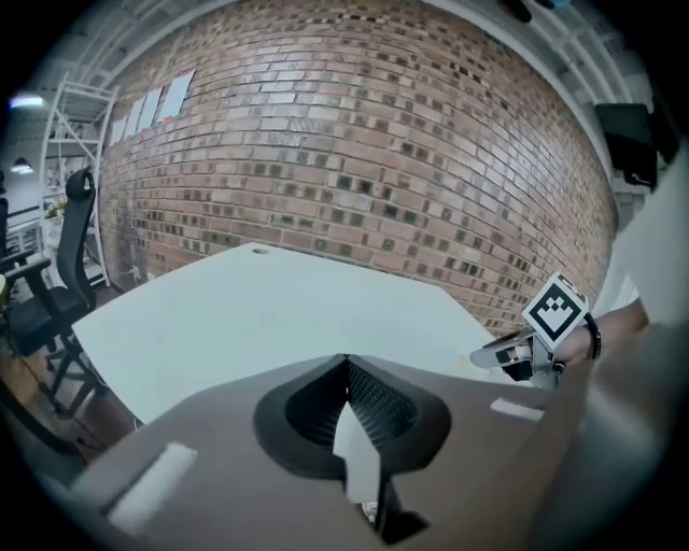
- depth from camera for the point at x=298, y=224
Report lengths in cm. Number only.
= 58.3
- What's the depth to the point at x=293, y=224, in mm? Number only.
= 582
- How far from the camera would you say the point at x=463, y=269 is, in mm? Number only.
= 619
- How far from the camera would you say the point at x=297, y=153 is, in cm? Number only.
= 49.2
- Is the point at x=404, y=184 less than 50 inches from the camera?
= Yes.
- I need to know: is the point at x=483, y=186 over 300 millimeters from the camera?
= Yes.
